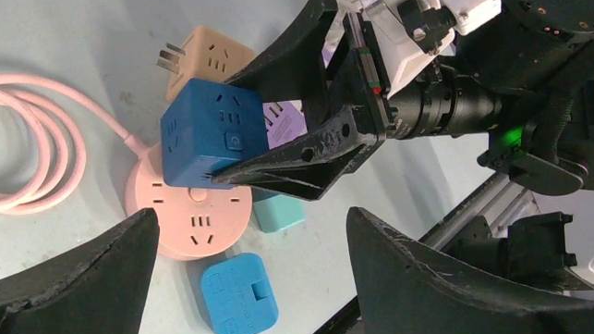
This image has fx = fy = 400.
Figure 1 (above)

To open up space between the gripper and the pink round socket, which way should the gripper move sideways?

Right

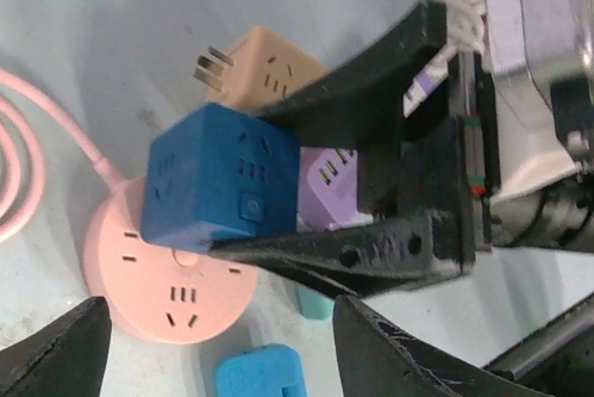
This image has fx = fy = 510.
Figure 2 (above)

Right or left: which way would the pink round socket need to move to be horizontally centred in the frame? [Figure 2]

Right

